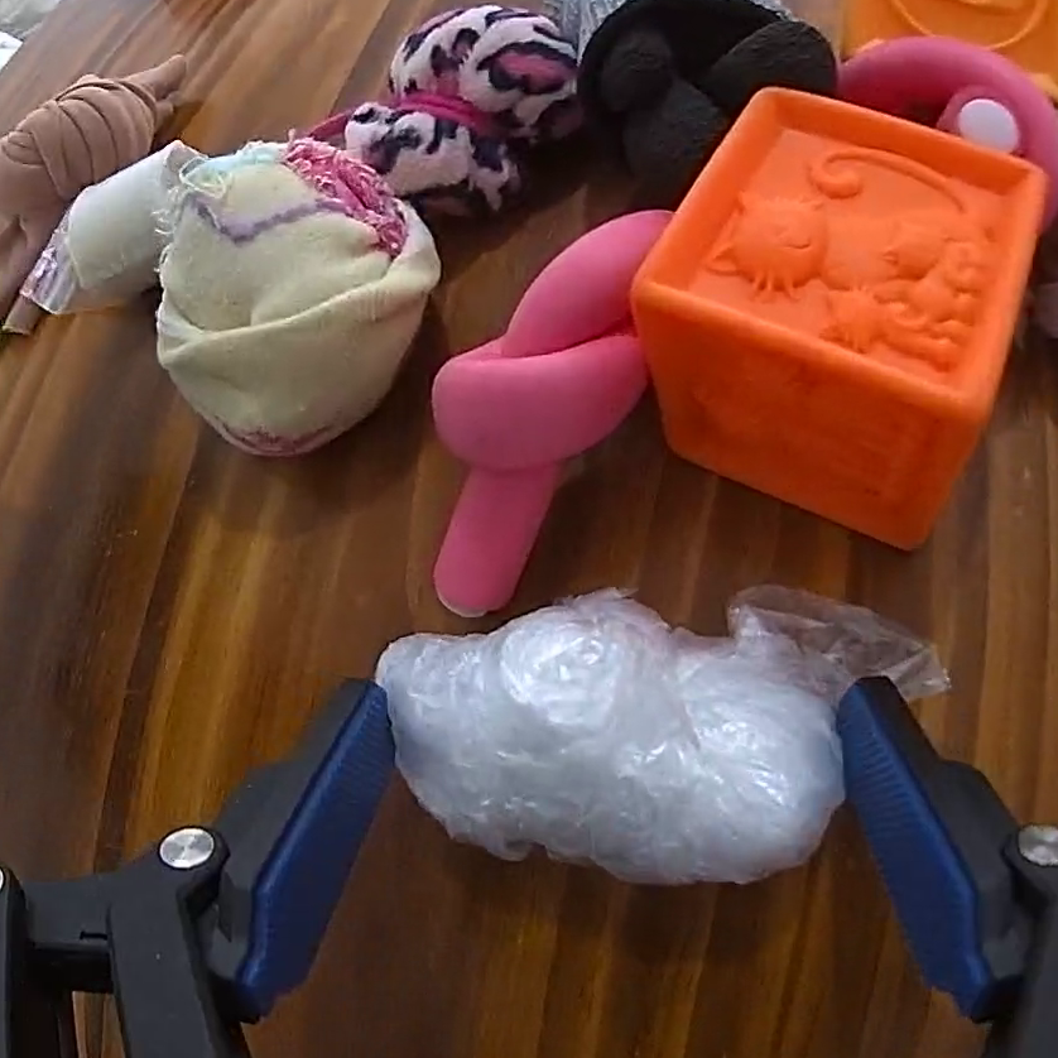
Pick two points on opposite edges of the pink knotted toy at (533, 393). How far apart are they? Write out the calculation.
True size ≈ 6.6 cm
Opposite edges: (449, 522), (654, 210)
Size in pixels = sqrt((654 - 449)^2 + (522 - 210)^2) = 373 px
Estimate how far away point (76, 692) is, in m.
0.160
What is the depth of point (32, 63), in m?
0.340
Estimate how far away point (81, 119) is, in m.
0.191
